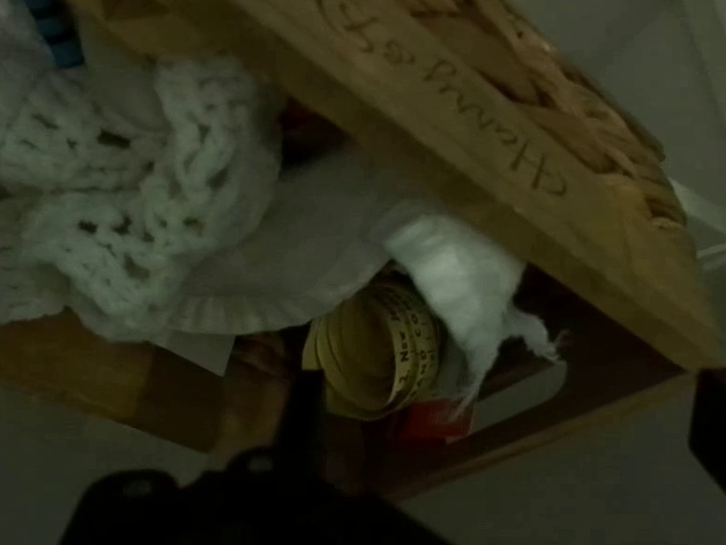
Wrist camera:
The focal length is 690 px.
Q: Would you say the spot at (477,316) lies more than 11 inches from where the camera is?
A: No
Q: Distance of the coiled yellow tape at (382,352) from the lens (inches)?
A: 12.3 inches
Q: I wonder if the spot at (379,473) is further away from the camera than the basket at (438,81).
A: Yes
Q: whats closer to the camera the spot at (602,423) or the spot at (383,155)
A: The spot at (383,155)
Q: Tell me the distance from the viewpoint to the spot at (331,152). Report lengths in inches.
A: 8.9 inches
